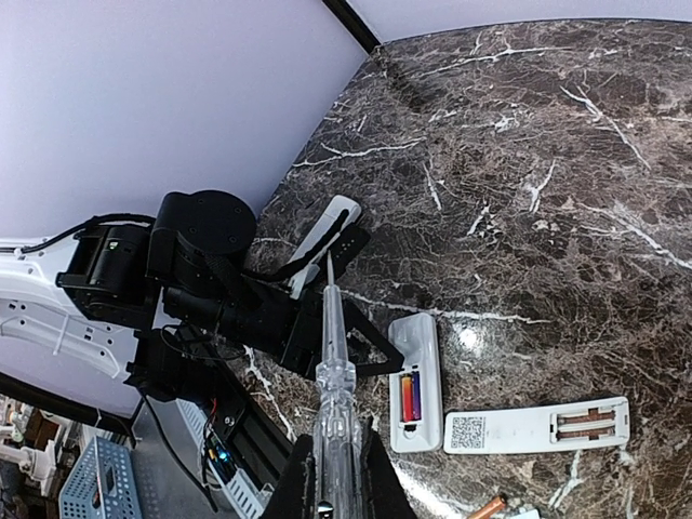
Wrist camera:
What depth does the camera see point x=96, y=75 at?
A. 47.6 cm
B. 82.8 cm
A.
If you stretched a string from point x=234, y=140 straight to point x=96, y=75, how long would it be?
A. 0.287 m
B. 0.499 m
A.
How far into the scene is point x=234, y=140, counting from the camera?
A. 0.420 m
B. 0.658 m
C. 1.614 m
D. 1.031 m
B.
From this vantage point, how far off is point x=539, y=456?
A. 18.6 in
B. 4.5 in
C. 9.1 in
C.
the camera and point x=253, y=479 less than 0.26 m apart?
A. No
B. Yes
A.
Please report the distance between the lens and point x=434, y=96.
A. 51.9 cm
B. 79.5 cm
A.
